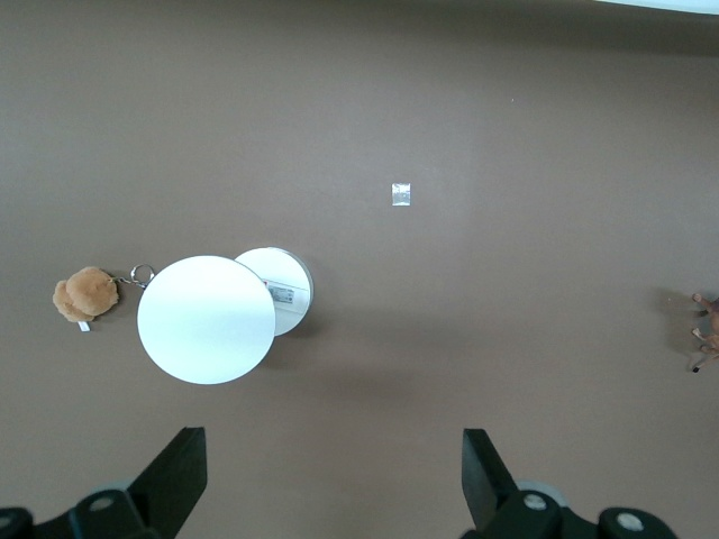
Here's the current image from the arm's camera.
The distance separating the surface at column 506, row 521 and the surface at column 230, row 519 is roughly 25.7 inches.
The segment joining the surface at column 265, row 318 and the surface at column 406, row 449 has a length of 13.7 inches.
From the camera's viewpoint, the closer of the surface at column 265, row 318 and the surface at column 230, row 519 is the surface at column 265, row 318.
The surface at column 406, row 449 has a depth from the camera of 24.6 inches.
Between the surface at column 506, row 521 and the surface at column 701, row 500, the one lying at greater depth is the surface at column 701, row 500.
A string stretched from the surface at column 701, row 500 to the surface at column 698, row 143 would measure 20.3 inches.
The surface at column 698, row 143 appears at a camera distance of 23.2 inches.
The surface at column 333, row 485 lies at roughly 24.7 inches from the camera.
